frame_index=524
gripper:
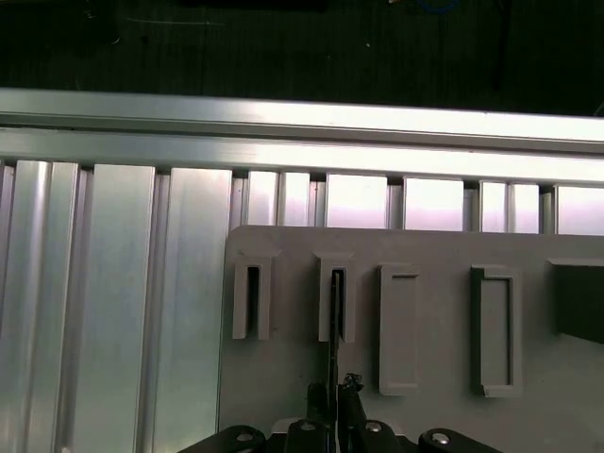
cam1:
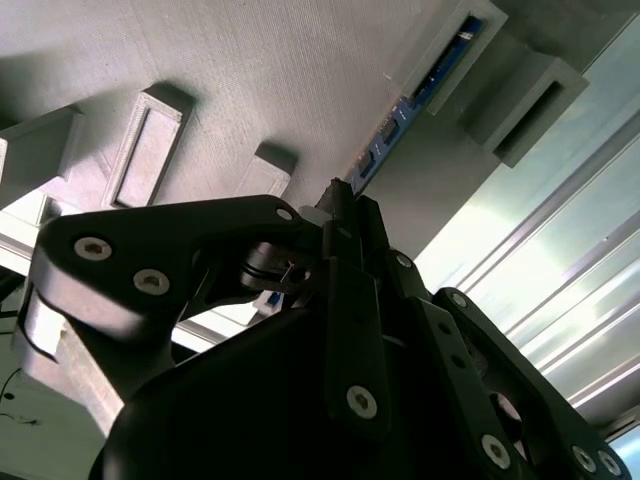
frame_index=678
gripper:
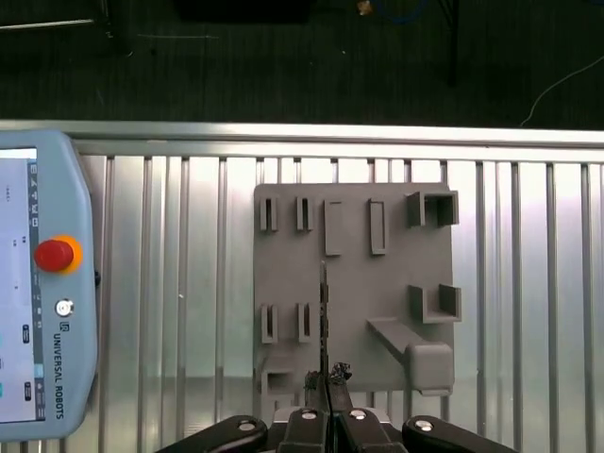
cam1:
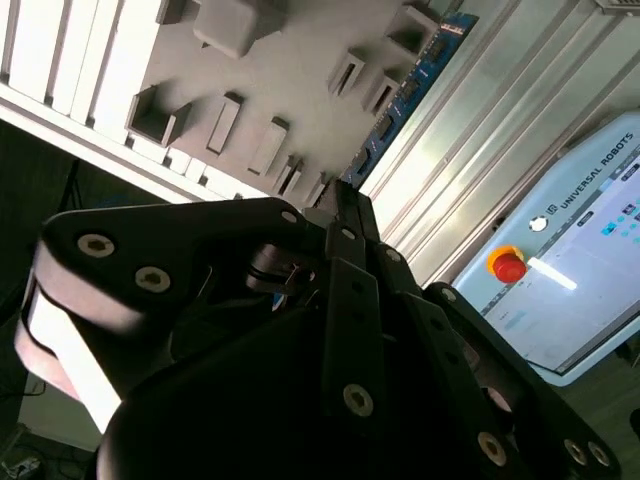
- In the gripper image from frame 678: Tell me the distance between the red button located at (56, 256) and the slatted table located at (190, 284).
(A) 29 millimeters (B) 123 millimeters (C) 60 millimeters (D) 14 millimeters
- B
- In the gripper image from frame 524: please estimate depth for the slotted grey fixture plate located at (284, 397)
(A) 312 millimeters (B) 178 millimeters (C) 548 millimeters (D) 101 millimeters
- B
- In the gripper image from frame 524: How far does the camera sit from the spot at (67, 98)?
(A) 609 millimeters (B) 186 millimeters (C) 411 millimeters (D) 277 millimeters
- B
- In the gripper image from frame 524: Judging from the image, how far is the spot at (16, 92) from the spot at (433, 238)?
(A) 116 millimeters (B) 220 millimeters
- B
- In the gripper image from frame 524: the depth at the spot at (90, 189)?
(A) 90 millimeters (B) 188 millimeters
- B
